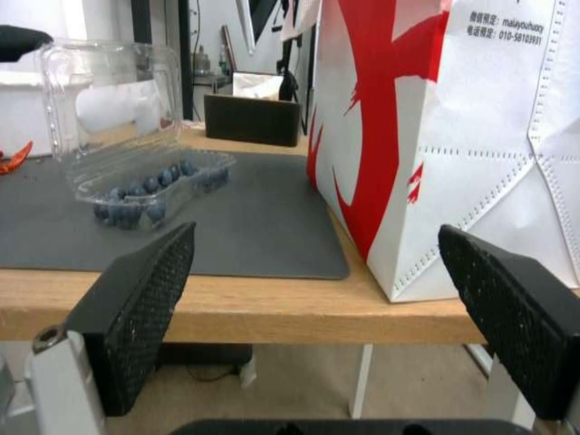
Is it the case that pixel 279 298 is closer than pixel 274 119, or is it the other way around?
pixel 279 298

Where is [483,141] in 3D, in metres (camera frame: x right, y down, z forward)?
(0.127, -0.039, 0.191)

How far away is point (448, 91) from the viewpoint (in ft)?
0.585

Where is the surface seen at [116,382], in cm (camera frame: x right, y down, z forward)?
(-4.2, 2.9, 7.0)

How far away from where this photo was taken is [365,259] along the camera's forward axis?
0.262 meters

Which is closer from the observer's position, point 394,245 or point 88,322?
point 88,322

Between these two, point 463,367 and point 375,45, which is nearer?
point 375,45

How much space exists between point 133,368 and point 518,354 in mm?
104

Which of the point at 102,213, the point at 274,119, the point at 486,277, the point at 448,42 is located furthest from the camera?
the point at 274,119

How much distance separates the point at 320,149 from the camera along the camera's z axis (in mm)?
364

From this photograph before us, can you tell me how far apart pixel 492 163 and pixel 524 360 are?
6.00 inches

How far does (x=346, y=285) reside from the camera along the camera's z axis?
0.242 m

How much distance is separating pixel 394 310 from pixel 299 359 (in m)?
1.181

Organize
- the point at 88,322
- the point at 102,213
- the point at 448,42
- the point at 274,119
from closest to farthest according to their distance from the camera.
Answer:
the point at 88,322 < the point at 448,42 < the point at 102,213 < the point at 274,119

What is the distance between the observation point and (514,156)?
7.82 inches

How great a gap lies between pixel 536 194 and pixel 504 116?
2.32 inches

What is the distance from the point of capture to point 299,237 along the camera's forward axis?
0.311 m

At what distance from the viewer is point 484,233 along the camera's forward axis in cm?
21.0

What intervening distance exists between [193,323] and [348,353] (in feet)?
4.235

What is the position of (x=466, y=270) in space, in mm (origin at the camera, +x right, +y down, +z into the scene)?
(61, 13, 102)

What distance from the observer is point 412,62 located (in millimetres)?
188

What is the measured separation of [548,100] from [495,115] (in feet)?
0.134

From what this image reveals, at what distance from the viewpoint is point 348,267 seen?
263 mm
